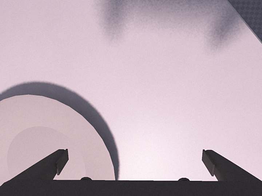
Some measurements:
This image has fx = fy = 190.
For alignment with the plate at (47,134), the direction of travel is left.
